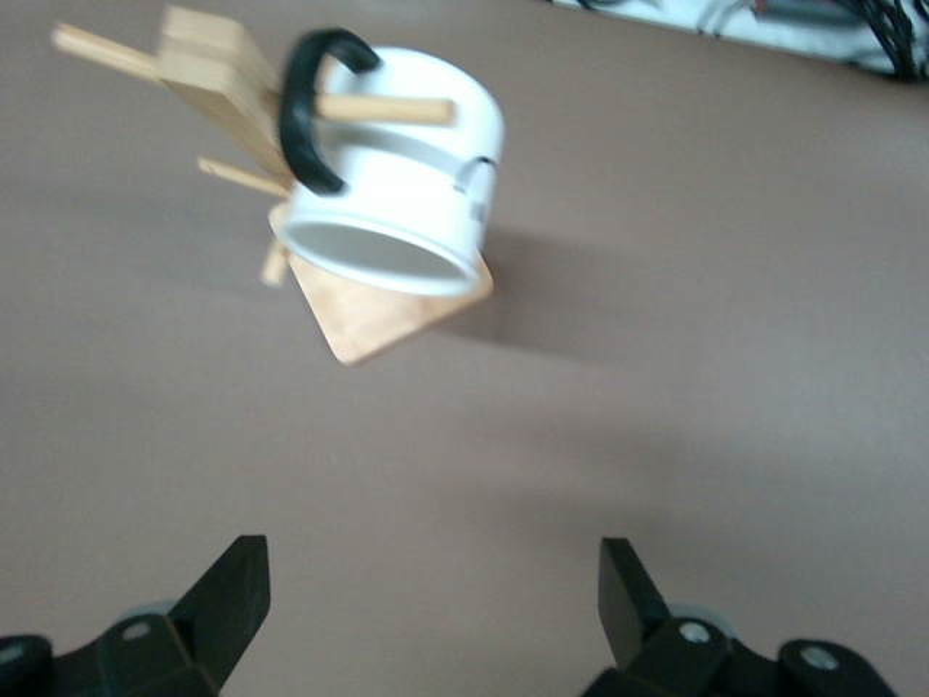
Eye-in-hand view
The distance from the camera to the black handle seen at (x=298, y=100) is 199 mm.
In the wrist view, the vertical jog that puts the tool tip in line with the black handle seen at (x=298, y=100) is 149 mm up.
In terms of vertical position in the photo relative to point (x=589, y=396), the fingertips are further down.
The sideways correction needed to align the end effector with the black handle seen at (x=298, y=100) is 51 mm left.
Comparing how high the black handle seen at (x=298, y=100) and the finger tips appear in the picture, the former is higher.
